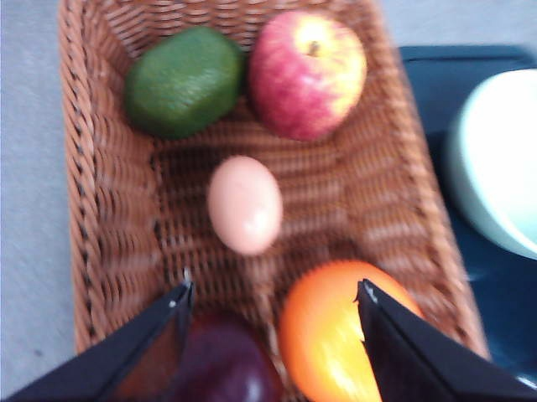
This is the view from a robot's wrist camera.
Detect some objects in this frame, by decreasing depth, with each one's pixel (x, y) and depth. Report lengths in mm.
1. white bowl: [490, 159]; 309 mm
2. dark blue tray: [503, 283]; 290 mm
3. brown wicker basket: [368, 191]; 255 mm
4. brown egg: [244, 199]; 216 mm
5. green avocado: [193, 78]; 215 mm
6. red apple: [307, 70]; 213 mm
7. orange fruit: [320, 335]; 188 mm
8. dark purple fruit: [223, 359]; 173 mm

